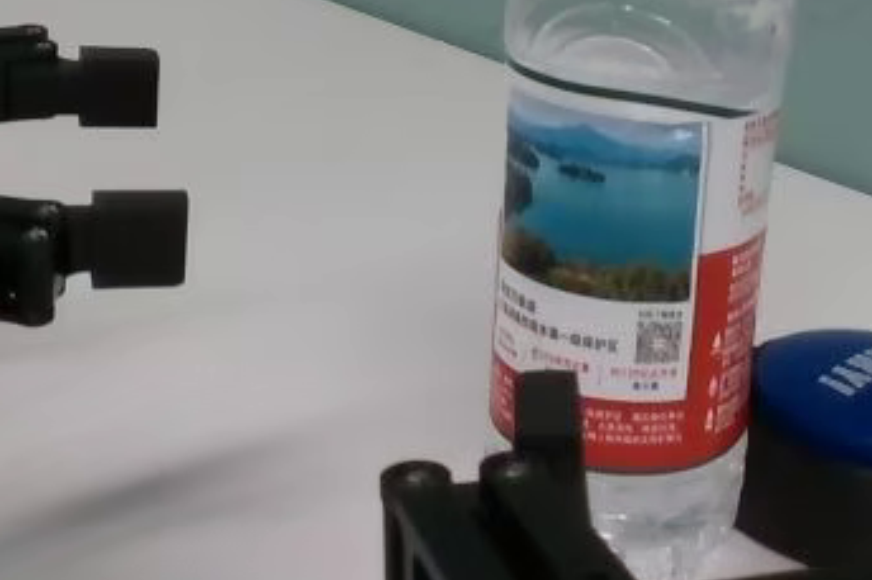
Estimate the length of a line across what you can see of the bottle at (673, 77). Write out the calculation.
Real size ≈ 5.9 cm
Edge pixels: (509, 61), (781, 89)
Size in the image = √((781 - 509)² + (89 - 61)²) = 273 px
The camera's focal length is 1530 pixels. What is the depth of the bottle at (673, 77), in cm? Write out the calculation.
Depth = focal length × real size / size in the image = 1530 × 5.9 / 273 = 33.1 cm
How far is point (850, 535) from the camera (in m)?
0.37
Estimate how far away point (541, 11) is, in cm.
32.3
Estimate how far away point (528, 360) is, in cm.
34.6
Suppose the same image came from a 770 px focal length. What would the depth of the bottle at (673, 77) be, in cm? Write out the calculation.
Depth = focal length × real size / size in the image = 770 × 5.9 / 273 = 16.6 cm
